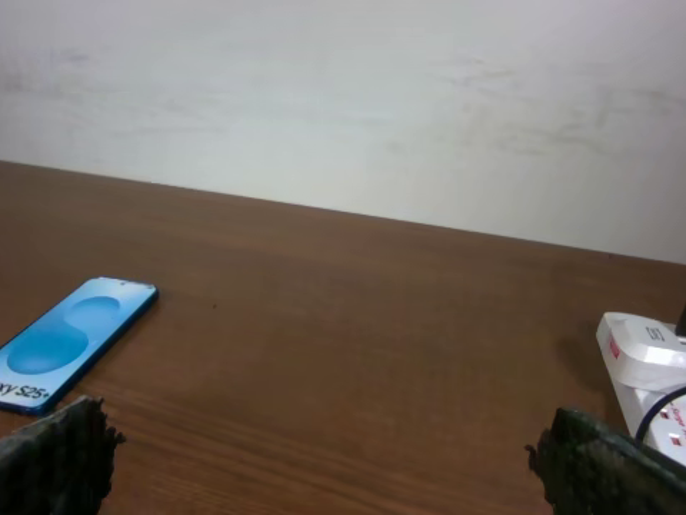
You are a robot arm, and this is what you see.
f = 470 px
With the camera at the origin and axes x right, y down, z forward, what are the coordinates of the white adapter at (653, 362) in centimeters? Answer: (22.1, 7.3, 31.5)
What are the coordinates, in centimeters, of the phone in a camera-centered frame with axes x right, y down, z forward? Answer: (-21.8, 8.5, 33.1)
